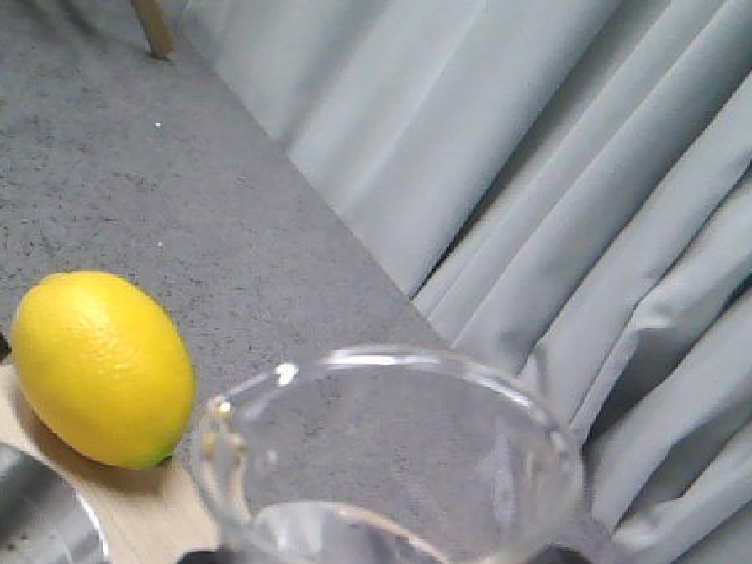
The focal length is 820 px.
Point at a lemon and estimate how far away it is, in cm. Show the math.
Location: (103, 362)
Opposite edges: (20, 300), (183, 430)
Size in pixels = √((183 - 20)² + (430 - 300)²) = 208 px
Physical size ≈ 8.0 cm
Distance from the camera = focal length · physical size / size in pixels = 820 · 8.0 / 208 = 31.5 cm
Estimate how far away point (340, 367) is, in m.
0.116
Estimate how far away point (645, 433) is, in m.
0.575
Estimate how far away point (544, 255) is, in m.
0.604
